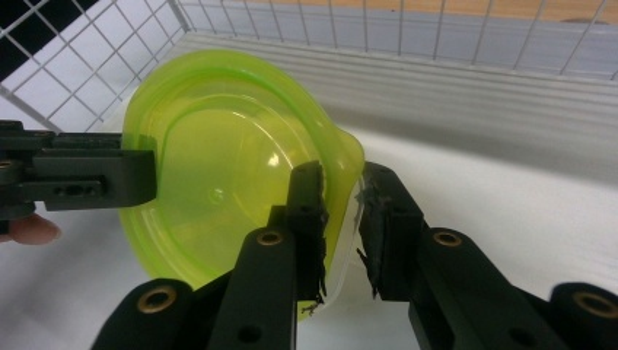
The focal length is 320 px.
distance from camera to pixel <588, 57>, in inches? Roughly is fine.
8 inches
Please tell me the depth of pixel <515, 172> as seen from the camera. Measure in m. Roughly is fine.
0.17 metres
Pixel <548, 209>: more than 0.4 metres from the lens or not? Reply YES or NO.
NO
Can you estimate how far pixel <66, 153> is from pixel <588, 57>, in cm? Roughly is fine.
30 centimetres
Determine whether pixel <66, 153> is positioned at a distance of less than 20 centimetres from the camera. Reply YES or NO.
YES
